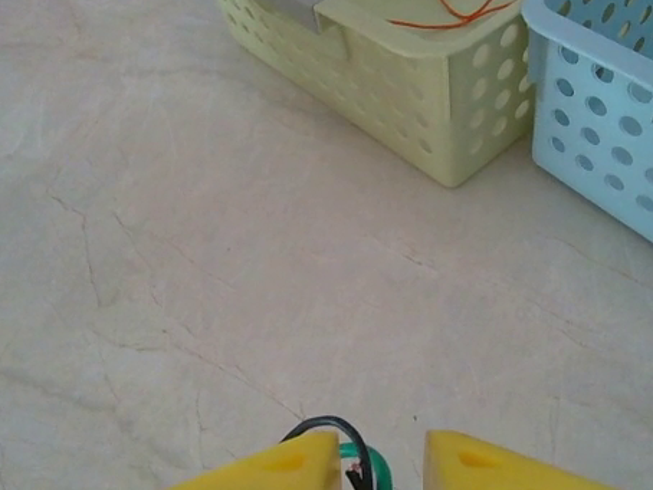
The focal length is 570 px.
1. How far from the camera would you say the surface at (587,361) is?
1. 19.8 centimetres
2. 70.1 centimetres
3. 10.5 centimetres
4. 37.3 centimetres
1
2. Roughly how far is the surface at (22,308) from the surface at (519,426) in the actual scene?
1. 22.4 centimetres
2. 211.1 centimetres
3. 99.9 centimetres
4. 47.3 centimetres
1
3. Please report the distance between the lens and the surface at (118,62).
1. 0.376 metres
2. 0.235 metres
1
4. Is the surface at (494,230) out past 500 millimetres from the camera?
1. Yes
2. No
2
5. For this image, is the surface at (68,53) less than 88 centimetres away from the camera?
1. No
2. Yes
2
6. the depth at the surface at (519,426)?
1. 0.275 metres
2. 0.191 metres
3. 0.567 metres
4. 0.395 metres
2
